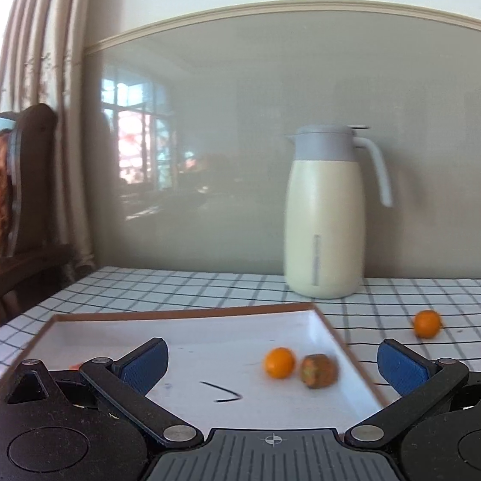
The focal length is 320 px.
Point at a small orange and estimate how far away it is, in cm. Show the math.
Position in the image: (279, 361)
Endpoints: (263, 362), (295, 362)
Apparent size = 295 − 263 = 32 px
Actual size ≈ 3.2 cm
Depth = focal length × actual size ÷ apparent size = 320 × 3.2 ÷ 32 = 32.0 cm
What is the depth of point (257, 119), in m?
0.581
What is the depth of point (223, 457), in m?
0.053
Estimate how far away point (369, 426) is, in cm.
6.3
